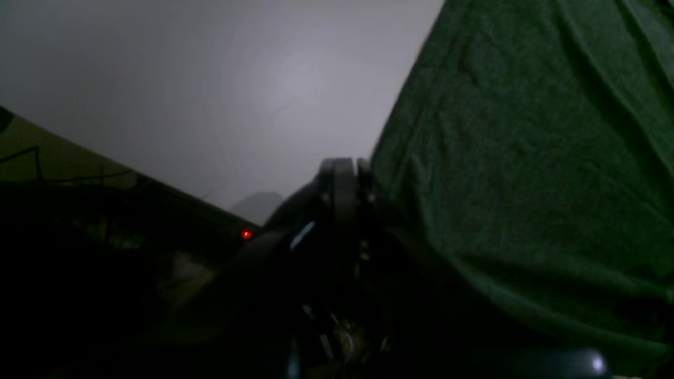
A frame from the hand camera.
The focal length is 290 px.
Query: The point at [23, 42] is how far from the t-shirt @ [527, 158]? (in millimetres)
Result: 309
Query: How far into the scene is the t-shirt @ [527, 158], counting from the camera? (in millimetres)
Result: 194
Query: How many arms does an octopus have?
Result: An octopus has eight arms.
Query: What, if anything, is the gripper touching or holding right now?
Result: It looks like dark green fabric
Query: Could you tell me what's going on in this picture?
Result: A dark gripper, seen from its wrist camera, is at the edge of a dark green piece of fabric lying on a plain pale surface, with a small red light and some cables in the shadows below.
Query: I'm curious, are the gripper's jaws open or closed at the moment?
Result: They look closed, or nearly so
Query: Okay, the point at [23, 42] versus the point at [387, 210]: which one's closer to the camera?
Result: point at [387, 210]
Query: Under 69 millimeters from the camera, the point at [171, 160]?
Result: No
